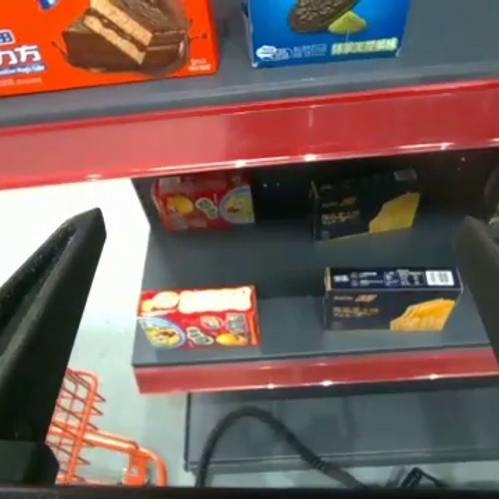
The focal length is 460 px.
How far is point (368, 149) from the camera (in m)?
0.284
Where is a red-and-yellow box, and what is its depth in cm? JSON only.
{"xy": [20, 46], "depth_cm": 27.3}
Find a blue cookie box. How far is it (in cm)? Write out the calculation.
Position in the image: (282, 47)
Edge pixels: (248, 33), (402, 33)
Size in the image = 402 - 248 = 154 px
Real size ≈ 9.1 cm
Depth = focal length · real size / size in the image = 460 · 9.1 / 154 = 27.2 cm
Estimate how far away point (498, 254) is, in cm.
10.5
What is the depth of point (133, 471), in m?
0.906
